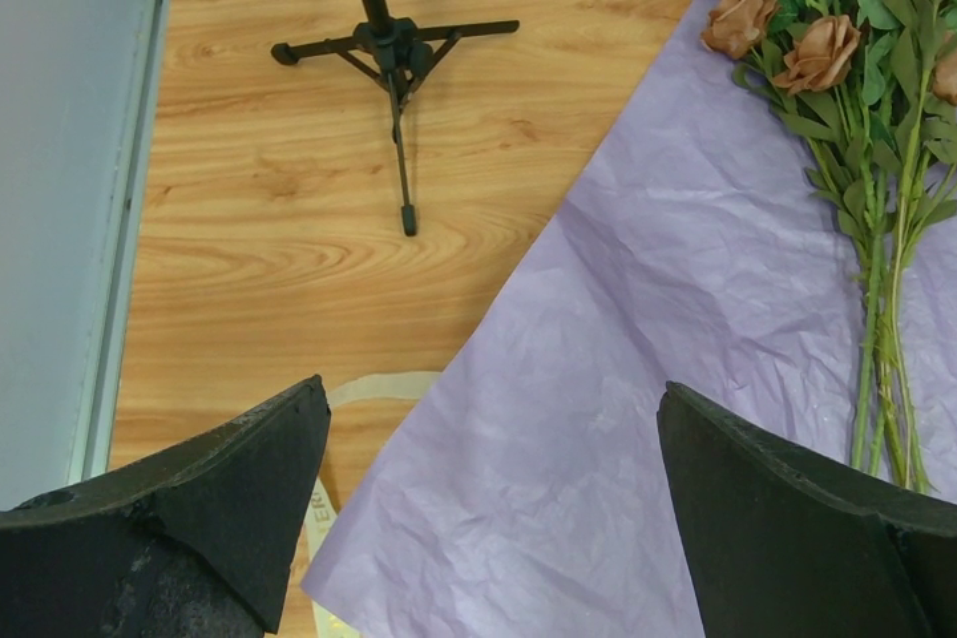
The leafy peach rose branch sideways from the fingers: how far?
right: 9.2 inches
I need to line up with the lilac paper sheet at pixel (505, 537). How far sideways?
right: 0.2 inches
How far off is the leafy peach rose branch from whoever took this picture?
about 14.0 inches
